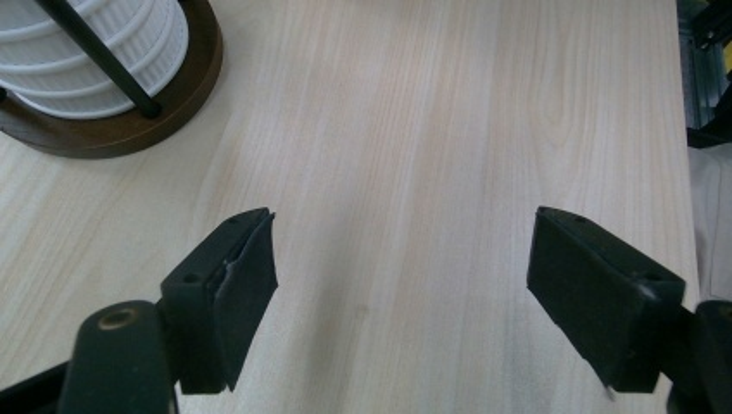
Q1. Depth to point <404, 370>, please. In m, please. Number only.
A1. 0.149

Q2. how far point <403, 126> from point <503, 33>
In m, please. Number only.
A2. 0.085

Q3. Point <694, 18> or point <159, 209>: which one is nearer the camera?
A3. point <159, 209>

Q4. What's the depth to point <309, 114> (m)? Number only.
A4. 0.181

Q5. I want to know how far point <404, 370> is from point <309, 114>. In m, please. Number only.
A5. 0.122

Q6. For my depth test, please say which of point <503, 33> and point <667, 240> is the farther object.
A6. point <503, 33>

